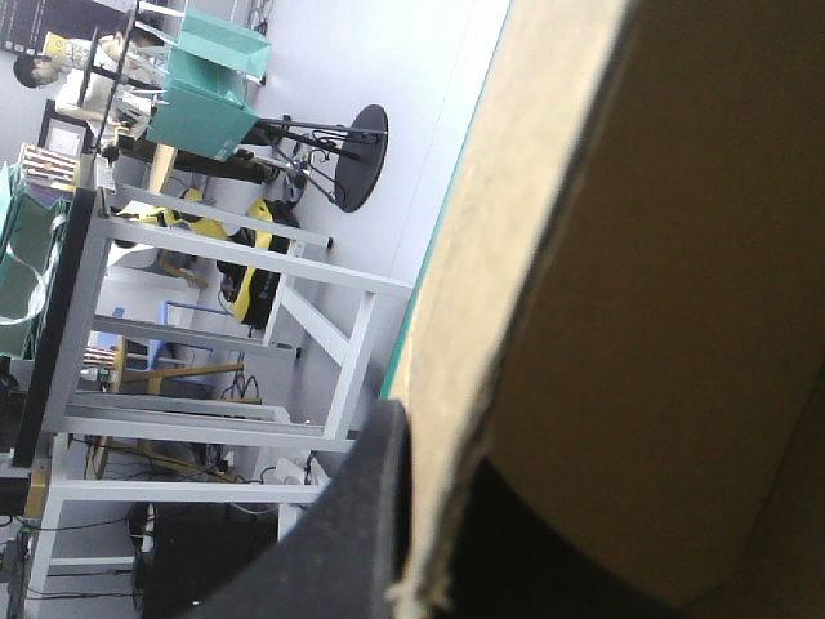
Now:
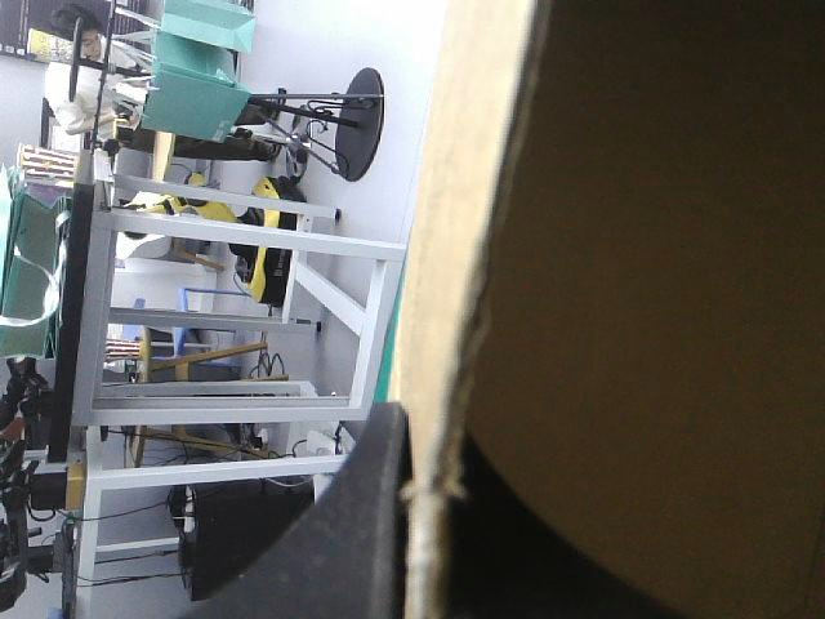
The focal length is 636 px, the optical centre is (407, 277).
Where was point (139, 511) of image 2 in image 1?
[97, 526]
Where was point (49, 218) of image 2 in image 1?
[46, 219]
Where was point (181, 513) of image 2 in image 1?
[140, 532]
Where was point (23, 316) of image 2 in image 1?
[7, 315]
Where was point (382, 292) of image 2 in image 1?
[368, 324]
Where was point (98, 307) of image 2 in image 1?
[83, 313]
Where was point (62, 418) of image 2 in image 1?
[34, 422]
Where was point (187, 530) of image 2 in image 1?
[144, 550]
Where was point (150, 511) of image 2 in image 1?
[108, 526]
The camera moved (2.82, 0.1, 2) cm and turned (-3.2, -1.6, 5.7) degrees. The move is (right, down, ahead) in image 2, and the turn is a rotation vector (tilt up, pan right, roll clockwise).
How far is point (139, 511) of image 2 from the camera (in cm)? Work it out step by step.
Match in image 1: (97, 526)
Lens distortion: small
Without the rotation = (97, 526) rotated by (3.2, 1.6, -5.7) degrees = (148, 511)
Disparity in x = 148 - 139 = 9 px, too small to triangulate
Depth by eye ~ 230.9 cm
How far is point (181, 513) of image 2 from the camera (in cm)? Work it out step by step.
Match in image 1: (140, 532)
Lens distortion: small
Without the rotation = (140, 532) rotated by (3.2, 1.6, -5.7) degrees = (190, 513)
Disparity in x = 190 - 181 = 9 px, too small to triangulate
Depth by eye ~ 231.0 cm
